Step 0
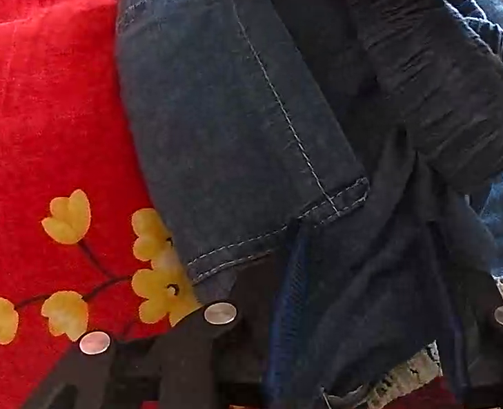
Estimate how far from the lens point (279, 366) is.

7.8 centimeters

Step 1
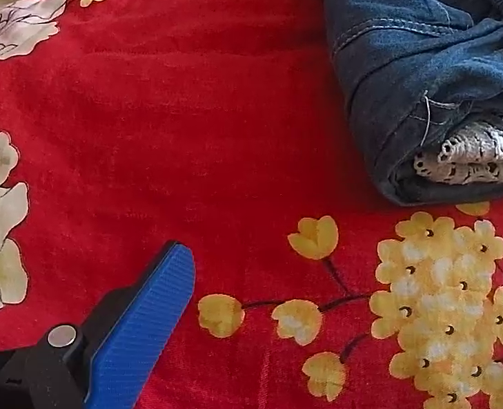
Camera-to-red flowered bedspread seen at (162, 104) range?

19.6 centimeters

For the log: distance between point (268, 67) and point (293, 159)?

6.1 centimeters

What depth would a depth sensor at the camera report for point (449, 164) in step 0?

11.0 centimeters

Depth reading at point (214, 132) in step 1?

18.7 centimeters

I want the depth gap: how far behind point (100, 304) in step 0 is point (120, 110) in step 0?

2.4 centimeters

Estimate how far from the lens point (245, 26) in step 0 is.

12.7 centimeters

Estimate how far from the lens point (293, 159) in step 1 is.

17.8 centimeters

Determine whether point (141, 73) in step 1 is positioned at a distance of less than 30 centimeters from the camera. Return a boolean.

true

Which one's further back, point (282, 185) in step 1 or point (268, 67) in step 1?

point (268, 67) in step 1

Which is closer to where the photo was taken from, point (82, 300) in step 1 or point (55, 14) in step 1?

point (82, 300) in step 1

